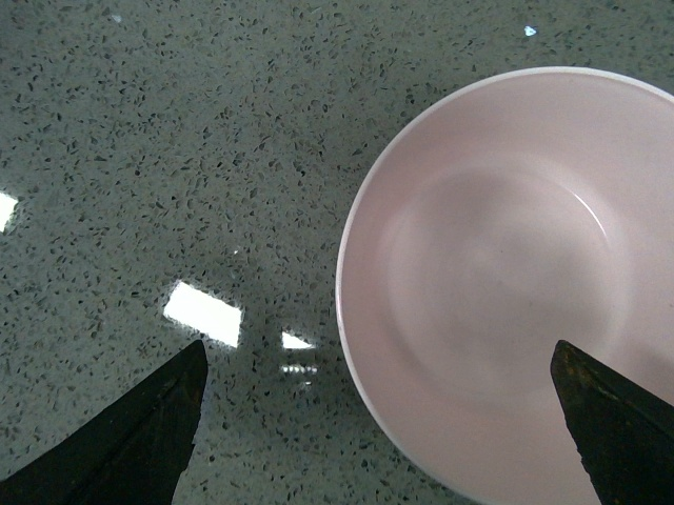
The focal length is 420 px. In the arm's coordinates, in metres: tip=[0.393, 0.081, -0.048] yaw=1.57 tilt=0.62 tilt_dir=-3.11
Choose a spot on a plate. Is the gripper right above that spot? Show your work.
Plate: at (509, 231)
Spot straight below the gripper: (369, 349)
Offset right in the image ≈ 0.052 m
Offset up in the image ≈ 0.037 m
Image right, in the arm's axes = (cos(yaw), sin(yaw)) = (cos(1.57), sin(1.57)) = (0.001, 1.000)
Image up, in the arm's axes = (-sin(yaw), cos(yaw)) = (-1.000, 0.001)
Move = offset right * image right + offset up * image up = 0.052 * (0.001, 1.000) + 0.037 * (-1.000, 0.001) = (-0.037, 0.052) m
Goal = tip + move = (0.393, 0.081) + (-0.037, 0.052) = (0.356, 0.133) m
Distance to move = sqrt((-0.037)^2 + 0.052^2) = 0.064 m
Lined up (within 0.02 m)? 0.064 >= 0.02, so no
